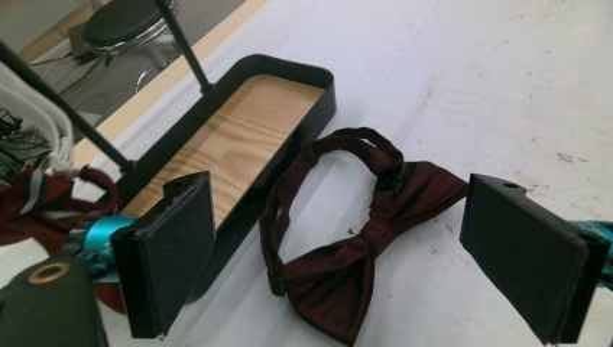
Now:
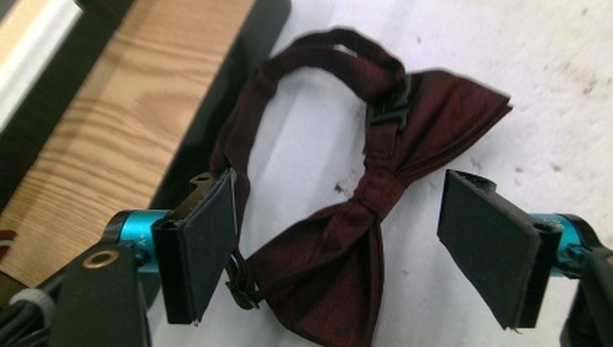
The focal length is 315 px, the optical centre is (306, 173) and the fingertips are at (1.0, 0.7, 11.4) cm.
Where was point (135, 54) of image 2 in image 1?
[227, 125]
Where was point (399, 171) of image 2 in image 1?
[392, 221]
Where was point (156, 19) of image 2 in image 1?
[245, 106]
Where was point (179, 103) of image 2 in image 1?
[252, 160]
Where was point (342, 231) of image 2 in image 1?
[348, 254]
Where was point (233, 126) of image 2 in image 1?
[285, 180]
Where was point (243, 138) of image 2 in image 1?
[290, 188]
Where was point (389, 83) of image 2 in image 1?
[392, 165]
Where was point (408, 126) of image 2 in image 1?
[401, 193]
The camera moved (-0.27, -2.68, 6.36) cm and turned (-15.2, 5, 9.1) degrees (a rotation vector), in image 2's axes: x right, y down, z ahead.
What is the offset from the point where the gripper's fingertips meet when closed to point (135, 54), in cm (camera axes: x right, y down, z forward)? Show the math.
In image 1: (227, 125)
Lens distortion: small
With the camera's turn undone = (227, 125) rotated by (15.2, -5, -9.1) degrees = (175, 49)
Parallax in x = 175 - 135 = 40 px
Pixels from centre = 175 - 306 = -131 px
Depth = (focal length · move right - pixels from centre · move ahead) / parallax = (315 · (-0.27) - (-131) · 6.36) / 40 = (-85.05 - (-833.16)) / 40 = 748.11 / 40 = 18.7 cm
Right of the camera ≈ -10.3 cm
Down from the camera ≈ -7.2 cm
Offset = (right, down, depth) - fingertips = (-10.3, -7.2, 18.7) - (1.0, 0.7, 11.4) = (-11.3, -7.9, 7.3) cm
Between the fingers? no
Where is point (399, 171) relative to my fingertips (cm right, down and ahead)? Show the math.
In image 1: (392, 221)
Lens distortion: small
With the camera's turn undone = (392, 221) rotated by (15.2, -5, -9.1) degrees = (363, 125)
Parallax in y = 125 - 171 = -46 px
Pixels from centre = 125 - 173 = -48 px
Depth = (focal length · move down - pixels from centre · move ahead) / parallax = (315 · (-2.68) - (-48) · 6.36) / (-46) = (-844.2 - (-305.28)) / (-46) = -538.92 / (-46) = 11.7 cm
Right of the camera = (x - centre x) · depth / focal length = (399 - 306) · 11.7 / 315 = 3.5 cm
Down from the camera = (y - centre y) · depth / focal length = (171 - 173) · 11.7 / 315 = -0.1 cm
Offset = (right, down, depth) - fingertips = (3.5, -0.1, 11.7) - (1.0, 0.7, 11.4) = (2.5, -0.8, 0.3) cm
Between the fingers? maybe
